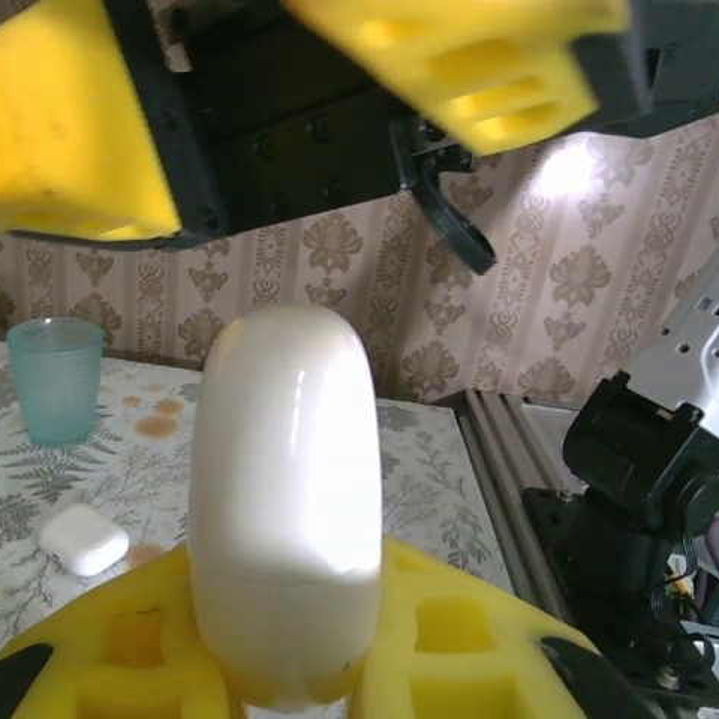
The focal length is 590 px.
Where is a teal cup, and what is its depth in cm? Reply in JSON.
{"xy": [62, 418], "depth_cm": 49.6}
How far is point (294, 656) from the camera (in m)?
0.056
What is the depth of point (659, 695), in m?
0.340
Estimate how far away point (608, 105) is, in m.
0.078
